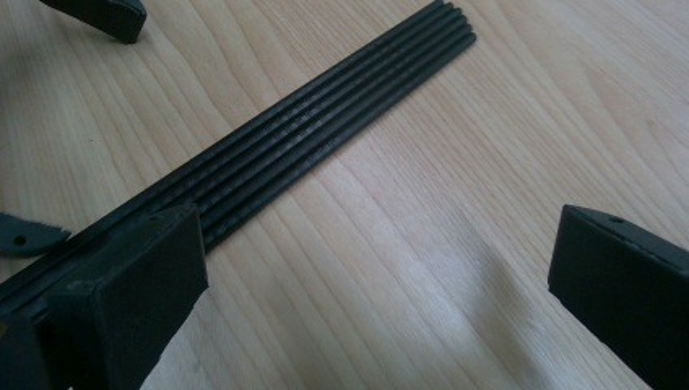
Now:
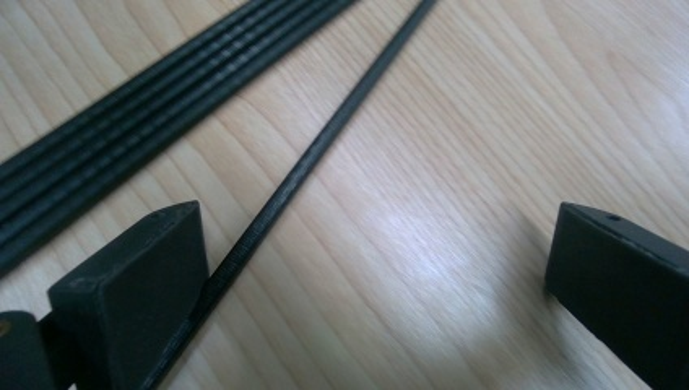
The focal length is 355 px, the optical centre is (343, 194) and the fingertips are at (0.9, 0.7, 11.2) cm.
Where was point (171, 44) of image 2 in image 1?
[266, 100]
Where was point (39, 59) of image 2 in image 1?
[160, 109]
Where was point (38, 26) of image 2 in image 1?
[159, 83]
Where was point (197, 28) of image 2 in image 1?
[287, 88]
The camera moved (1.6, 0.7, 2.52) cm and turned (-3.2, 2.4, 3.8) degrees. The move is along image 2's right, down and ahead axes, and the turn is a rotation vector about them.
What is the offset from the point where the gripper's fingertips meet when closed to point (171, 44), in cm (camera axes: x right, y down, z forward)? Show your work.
Same point in image 1: (266, 100)
Lens distortion: small
Without the rotation = (266, 100) rotated by (3.2, -2.4, -3.8) degrees = (242, 83)
Shift in x = 242 - 171 = 71 px
Pixels from centre = 242 - 343 = -101 px
Depth = (focal length * move right - pixels from centre * move ahead) / shift = (355 * 1.6 - (-101) * 2.52) / 71 = (568 - (-254.52)) / 71 = 822.52 / 71 = 11.6 cm
Right of the camera = (x - centre x) * depth / focal length = (171 - 343) * 11.6 / 355 = -5.6 cm
Down from the camera = (y - centre y) * depth / focal length = (44 - 194) * 11.6 / 355 = -4.9 cm
From the fingertips = (right, down, depth) - fingertips = (-5.6, -4.9, 11.6) - (0.9, 0.7, 11.2) = (-6.5, -5.6, 0.4) cm
Between the fingers? no
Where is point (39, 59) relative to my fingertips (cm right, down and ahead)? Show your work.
Same point in image 1: (160, 109)
Lens distortion: small
Without the rotation = (160, 109) rotated by (3.2, -2.4, -3.8) degrees = (132, 99)
Shift in x = 132 - 39 = 93 px
Pixels from centre = 132 - 343 = -211 px
Depth = (focal length * move right - pixels from centre * move ahead) / shift = (355 * 1.6 - (-211) * 2.52) / 93 = (568 - (-531.72)) / 93 = 1099.72 / 93 = 11.8 cm
Right of the camera = (x - centre x) * depth / focal length = (39 - 343) * 11.8 / 355 = -10.1 cm
Down from the camera = (y - centre y) * depth / focal length = (59 - 194) * 11.8 / 355 = -4.5 cm
From the fingertips = (right, down, depth) - fingertips = (-10.1, -4.5, 11.8) - (0.9, 0.7, 11.2) = (-11.0, -5.2, 0.6) cm
Between the fingers? no
